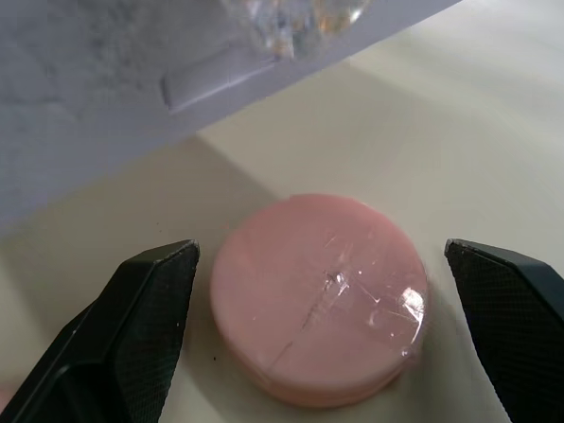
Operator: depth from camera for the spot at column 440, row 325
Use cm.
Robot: 9.6
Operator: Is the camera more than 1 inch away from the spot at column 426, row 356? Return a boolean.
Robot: true
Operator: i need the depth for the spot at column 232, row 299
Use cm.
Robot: 8.5
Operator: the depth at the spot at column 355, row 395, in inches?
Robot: 3.2
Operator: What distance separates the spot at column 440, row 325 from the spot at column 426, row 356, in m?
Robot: 0.009
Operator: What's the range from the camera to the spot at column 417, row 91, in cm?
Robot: 17.3
